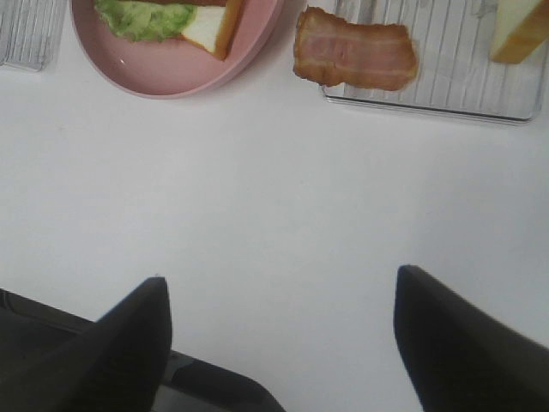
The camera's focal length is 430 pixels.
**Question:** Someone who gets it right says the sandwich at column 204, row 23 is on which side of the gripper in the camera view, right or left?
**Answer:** left

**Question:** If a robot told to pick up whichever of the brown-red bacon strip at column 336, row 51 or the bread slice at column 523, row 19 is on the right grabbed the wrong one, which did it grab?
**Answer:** the brown-red bacon strip

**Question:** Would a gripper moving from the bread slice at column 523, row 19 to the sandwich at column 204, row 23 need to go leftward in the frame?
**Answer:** yes

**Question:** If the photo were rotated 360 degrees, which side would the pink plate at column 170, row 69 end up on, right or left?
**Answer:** left

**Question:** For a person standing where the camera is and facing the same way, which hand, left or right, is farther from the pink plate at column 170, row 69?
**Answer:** right

